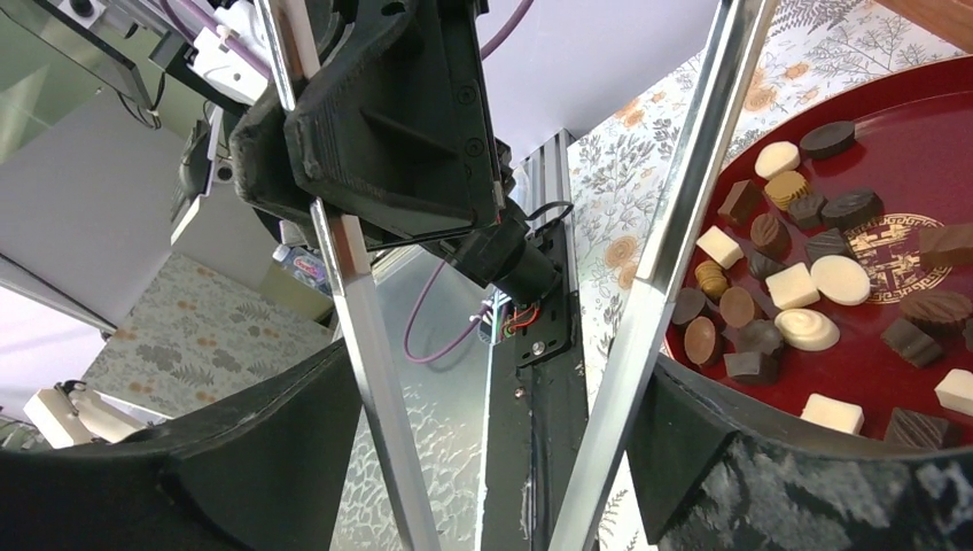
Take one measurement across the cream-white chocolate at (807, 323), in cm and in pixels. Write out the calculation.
Actual span ≈ 2.7 cm
Edges: (807, 309), (807, 350)
Apparent span = 350 − 309 = 41 px
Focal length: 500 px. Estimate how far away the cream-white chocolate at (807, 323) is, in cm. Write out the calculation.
Distance = focal length × actual span / apparent span = 500 × 2.7 / 41 = 32.9 cm
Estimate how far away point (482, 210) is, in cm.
16.4
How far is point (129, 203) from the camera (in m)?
2.08
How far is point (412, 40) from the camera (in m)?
0.15
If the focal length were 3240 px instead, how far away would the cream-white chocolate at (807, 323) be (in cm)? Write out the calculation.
Distance = focal length × actual span / apparent span = 3240 × 2.7 / 41 = 213.4 cm
